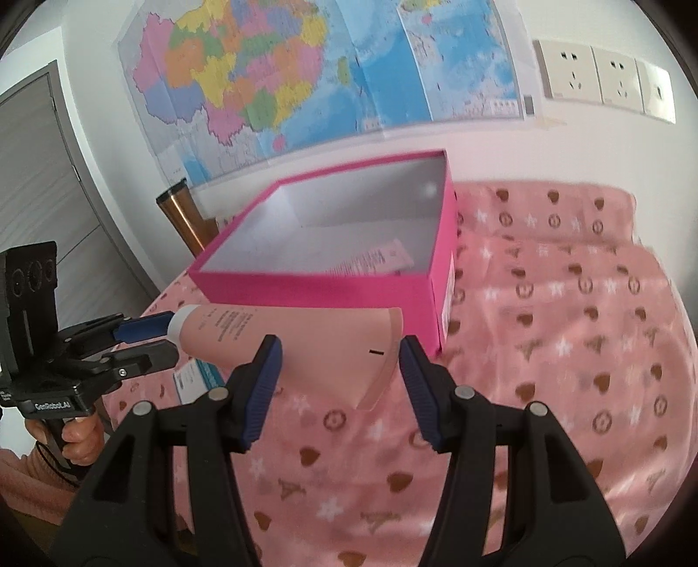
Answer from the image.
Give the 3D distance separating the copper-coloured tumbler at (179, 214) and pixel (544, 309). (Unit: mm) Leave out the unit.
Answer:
655
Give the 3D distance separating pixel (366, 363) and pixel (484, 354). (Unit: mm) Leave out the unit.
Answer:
152
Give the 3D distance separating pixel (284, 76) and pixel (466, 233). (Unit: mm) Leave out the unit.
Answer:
374
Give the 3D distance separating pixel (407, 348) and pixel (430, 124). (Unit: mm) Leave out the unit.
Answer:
334
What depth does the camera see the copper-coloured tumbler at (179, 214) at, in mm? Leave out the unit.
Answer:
511
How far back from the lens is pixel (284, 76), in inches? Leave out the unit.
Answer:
13.6
